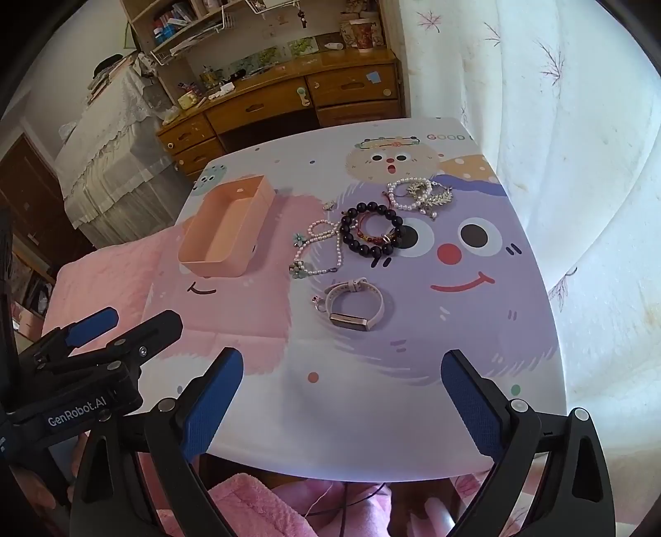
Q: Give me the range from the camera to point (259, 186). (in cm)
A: 38.1 cm
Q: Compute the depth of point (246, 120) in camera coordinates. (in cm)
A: 89.0 cm
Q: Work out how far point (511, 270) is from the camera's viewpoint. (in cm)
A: 27.7 cm
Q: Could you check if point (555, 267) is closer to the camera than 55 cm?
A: yep
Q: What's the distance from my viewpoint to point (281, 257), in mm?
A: 360 mm
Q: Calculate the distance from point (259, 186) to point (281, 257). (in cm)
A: 13.3 cm
